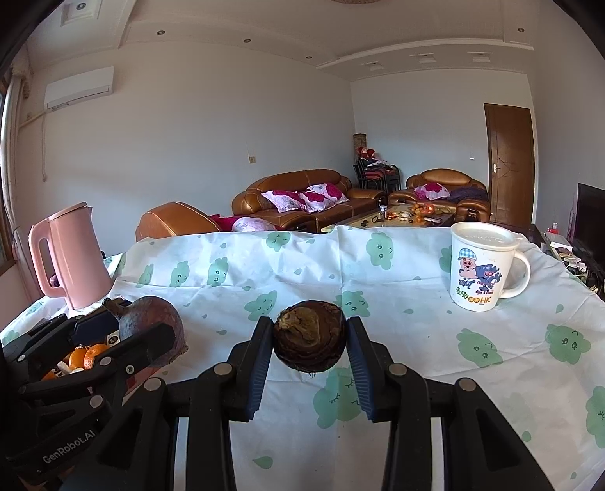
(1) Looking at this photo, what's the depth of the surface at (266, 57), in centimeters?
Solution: 271.8 cm
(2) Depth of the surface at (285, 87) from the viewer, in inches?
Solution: 120.9 in
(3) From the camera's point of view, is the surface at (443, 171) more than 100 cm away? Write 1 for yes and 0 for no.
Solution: 1
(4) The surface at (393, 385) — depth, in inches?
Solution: 2.6 in
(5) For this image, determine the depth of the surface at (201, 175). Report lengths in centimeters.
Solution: 247.8 cm
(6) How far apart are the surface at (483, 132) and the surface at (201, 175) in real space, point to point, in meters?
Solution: 4.235 m
